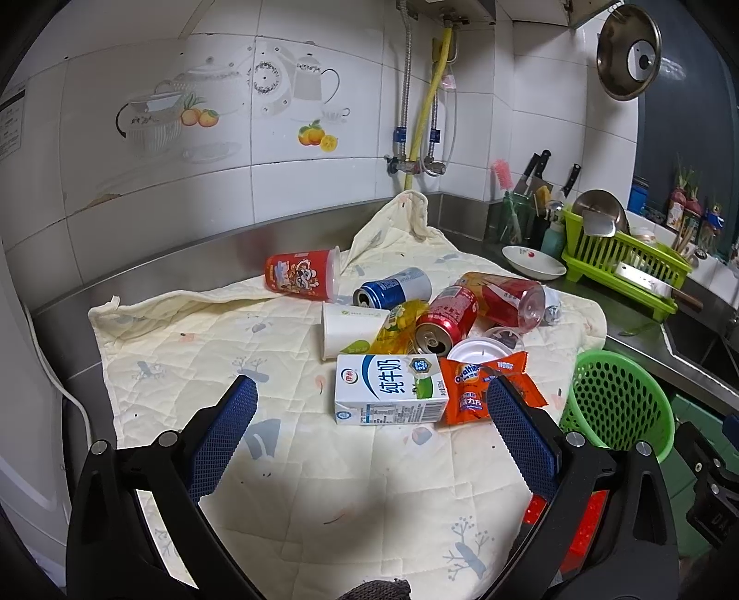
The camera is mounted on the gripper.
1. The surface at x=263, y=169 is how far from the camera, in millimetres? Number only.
439
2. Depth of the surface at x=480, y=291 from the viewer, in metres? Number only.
0.397
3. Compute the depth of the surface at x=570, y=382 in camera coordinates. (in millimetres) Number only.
323
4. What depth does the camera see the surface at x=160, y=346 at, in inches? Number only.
12.9
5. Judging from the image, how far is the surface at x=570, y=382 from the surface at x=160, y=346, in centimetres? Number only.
59.6
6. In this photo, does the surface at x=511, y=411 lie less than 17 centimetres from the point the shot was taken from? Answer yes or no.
yes
